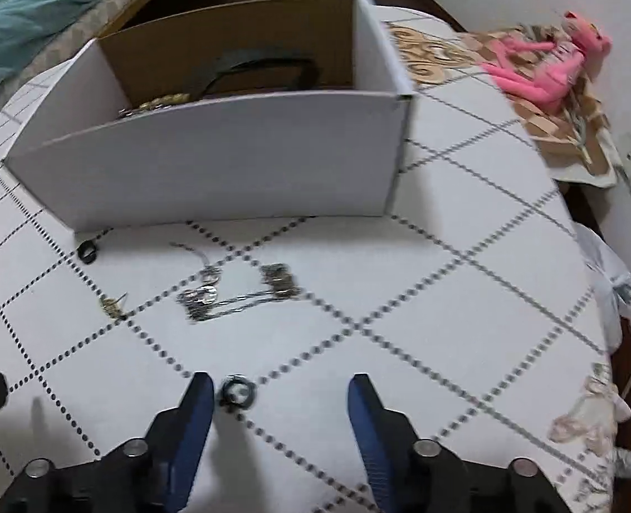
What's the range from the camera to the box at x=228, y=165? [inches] Close to 5.2 inches.
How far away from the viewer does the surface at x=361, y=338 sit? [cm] Close to 13.5 centimeters.
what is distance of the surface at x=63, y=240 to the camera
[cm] Maybe 16.5 centimeters.
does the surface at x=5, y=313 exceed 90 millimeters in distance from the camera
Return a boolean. true
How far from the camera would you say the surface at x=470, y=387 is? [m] Roughly 0.124 meters from the viewpoint.
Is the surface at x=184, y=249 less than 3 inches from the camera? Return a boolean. false
